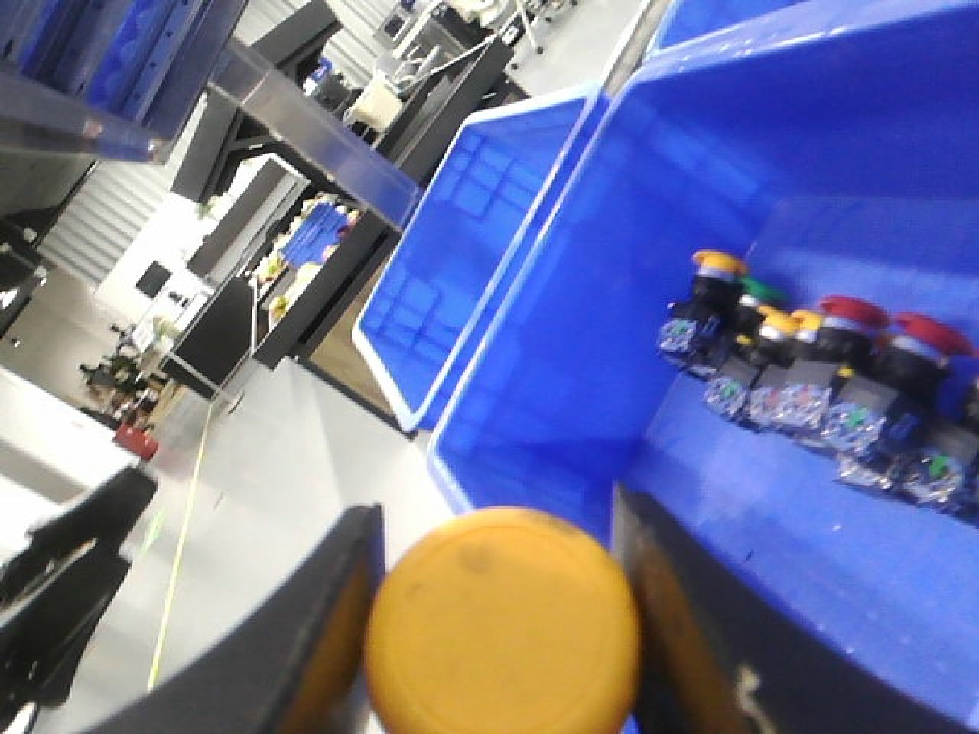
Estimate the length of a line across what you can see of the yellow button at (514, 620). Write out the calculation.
Actual size ≈ 3.3 cm
Opposite edges: (370, 620), (637, 620)
Size in pixels = 637 - 370 = 267 px
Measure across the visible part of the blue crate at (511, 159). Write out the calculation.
Actual size ≈ 31.9 cm
Opposite edges: (386, 392), (544, 98)
Size in pixels = √((544 - 386)² + (392 - 98)²) = 334 px
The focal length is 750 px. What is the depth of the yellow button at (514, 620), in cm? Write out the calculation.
Depth = focal length · actual size / size in pixels = 750 · 3.3 / 267 = 9.3 cm
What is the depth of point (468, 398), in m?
0.558
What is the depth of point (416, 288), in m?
1.009
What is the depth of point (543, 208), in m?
0.601
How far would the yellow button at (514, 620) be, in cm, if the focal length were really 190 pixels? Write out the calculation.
Depth = focal length · actual size / size in pixels = 190 · 3.3 / 267 = 2.3 cm
